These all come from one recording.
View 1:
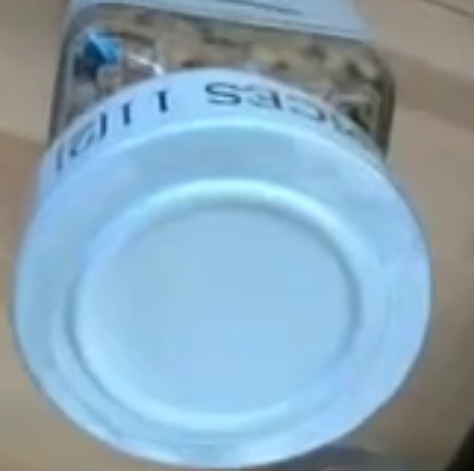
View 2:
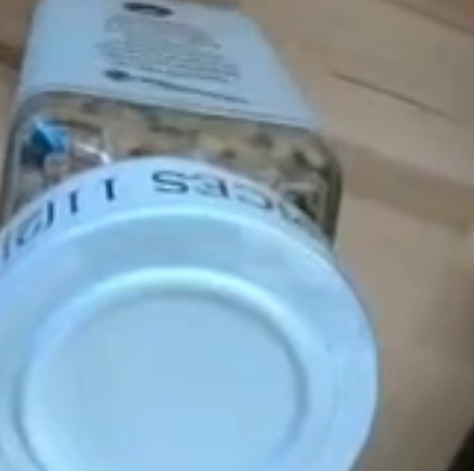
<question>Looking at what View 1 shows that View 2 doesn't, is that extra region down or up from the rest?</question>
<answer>down</answer>
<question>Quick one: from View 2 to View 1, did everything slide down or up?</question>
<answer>up</answer>
